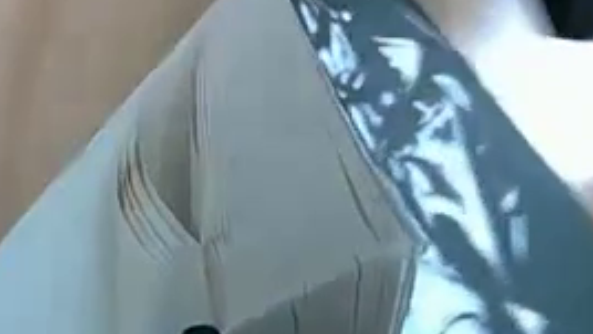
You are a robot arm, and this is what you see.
the point at (545,138) depth: 0.253 m
the point at (459,111) depth: 0.187 m
the point at (12,138) depth: 0.153 m
the point at (313,129) depth: 0.094 m
